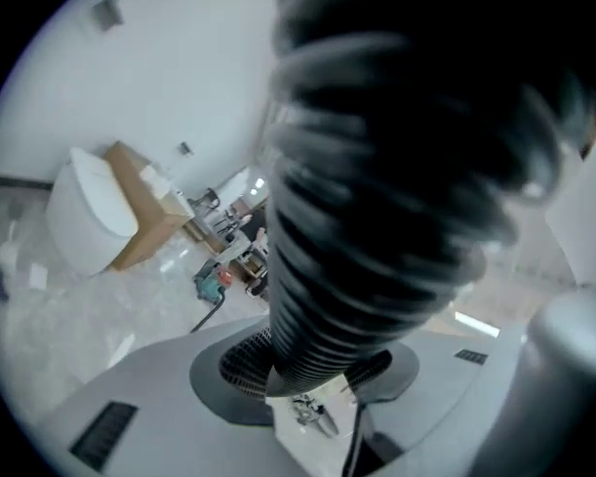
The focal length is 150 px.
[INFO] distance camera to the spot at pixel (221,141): 6.9 feet
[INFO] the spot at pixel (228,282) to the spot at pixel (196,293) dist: 1.4 feet
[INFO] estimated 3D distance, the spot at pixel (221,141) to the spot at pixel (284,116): 3.7 feet
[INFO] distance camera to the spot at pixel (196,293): 5.1 feet
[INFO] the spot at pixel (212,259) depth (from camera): 5.9 feet
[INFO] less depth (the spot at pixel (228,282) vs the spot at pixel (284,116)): The spot at pixel (228,282)
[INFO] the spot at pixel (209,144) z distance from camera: 6.3 feet
